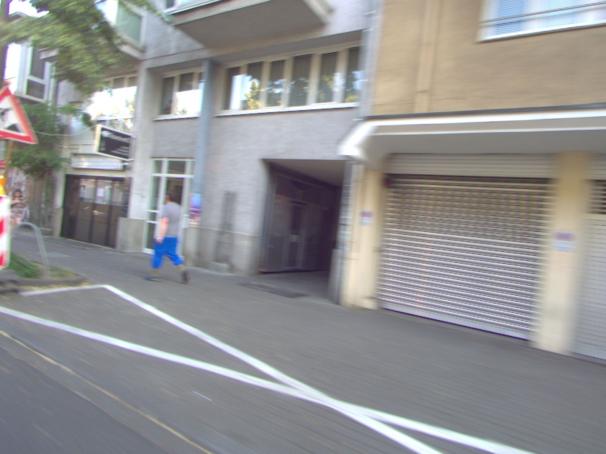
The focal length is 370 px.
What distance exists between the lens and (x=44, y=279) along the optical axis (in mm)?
6695

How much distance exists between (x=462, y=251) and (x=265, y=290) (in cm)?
402

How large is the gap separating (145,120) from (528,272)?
1091 centimetres

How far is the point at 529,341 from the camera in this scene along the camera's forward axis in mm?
6008

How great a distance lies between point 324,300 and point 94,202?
932cm

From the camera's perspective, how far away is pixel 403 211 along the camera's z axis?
7.39 m

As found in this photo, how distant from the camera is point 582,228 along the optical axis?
549 cm

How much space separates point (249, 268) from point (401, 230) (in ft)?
13.4

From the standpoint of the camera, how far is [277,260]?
1043 centimetres

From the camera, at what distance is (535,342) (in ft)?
19.6

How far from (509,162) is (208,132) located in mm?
7408

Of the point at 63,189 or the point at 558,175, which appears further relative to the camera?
the point at 63,189

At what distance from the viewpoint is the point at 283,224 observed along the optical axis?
415 inches

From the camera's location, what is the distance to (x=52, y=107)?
14.0m

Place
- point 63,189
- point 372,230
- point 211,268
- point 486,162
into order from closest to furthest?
point 486,162 → point 372,230 → point 211,268 → point 63,189

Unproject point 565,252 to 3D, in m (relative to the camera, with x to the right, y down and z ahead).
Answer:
(4.00, 0.37, 5.54)

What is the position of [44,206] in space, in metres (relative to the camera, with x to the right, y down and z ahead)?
(-9.31, -0.73, 13.83)

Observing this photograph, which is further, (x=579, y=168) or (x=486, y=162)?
(x=486, y=162)

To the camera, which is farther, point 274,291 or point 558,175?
point 274,291

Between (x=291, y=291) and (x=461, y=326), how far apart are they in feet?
11.6

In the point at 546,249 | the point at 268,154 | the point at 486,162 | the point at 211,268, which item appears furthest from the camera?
the point at 211,268

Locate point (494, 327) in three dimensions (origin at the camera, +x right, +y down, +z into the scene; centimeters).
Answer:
(334, 169, 635)

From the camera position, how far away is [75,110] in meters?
12.6
